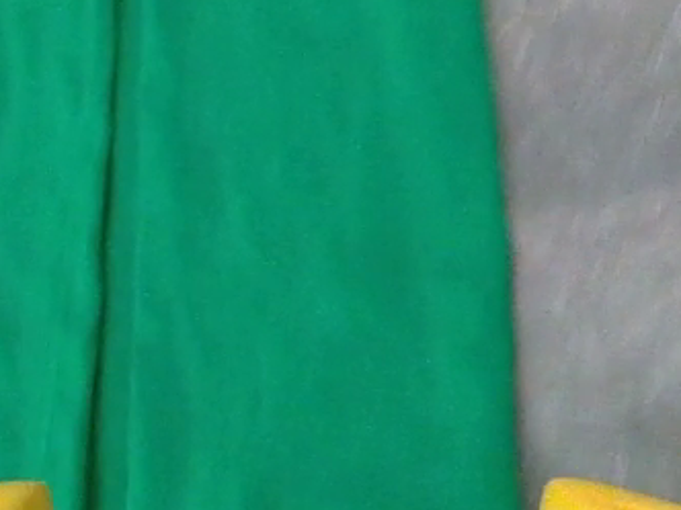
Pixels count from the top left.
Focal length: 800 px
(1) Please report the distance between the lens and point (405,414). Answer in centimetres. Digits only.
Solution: 20.7
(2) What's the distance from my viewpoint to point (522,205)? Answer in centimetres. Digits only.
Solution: 21.2
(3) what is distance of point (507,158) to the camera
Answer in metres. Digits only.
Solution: 0.216
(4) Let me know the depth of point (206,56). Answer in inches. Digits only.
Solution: 9.8
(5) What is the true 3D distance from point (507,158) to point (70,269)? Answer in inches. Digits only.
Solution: 5.5
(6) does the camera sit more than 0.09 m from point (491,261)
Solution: yep
